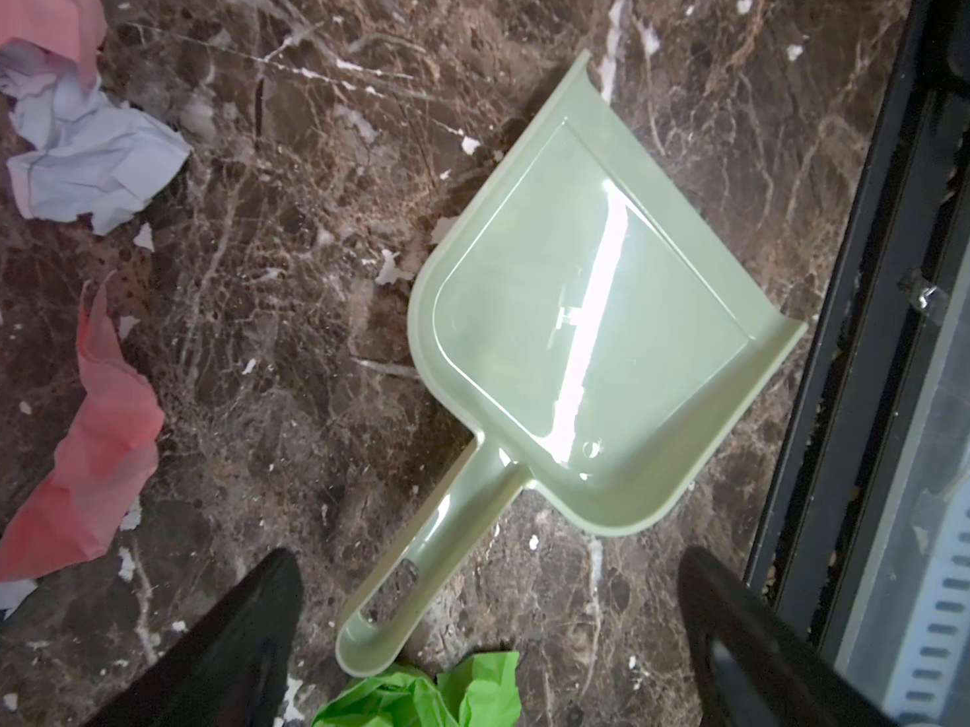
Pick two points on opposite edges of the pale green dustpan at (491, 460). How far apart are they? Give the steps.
Real size ≈ 19.1 cm
Opposite edges: (339, 663), (686, 201)
Size in pixels = √((686 - 339)² + (663 - 201)²) = 578 px
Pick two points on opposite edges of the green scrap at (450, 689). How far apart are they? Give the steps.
Real size ≈ 6.6 cm
Opposite edges: (346, 689), (518, 689)
Size in pixels = 518 - 346 = 172 px
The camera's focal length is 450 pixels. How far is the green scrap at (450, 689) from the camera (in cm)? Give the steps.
Distance from the camera = focal length · real size / size in pixels = 450 · 6.6 / 172 = 17.3 cm
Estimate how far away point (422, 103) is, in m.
0.15
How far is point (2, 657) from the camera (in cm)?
15.5
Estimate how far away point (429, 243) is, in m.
0.16
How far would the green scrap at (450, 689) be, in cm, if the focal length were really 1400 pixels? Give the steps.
Distance from the camera = focal length · real size / size in pixels = 1400 · 6.6 / 172 = 53.7 cm
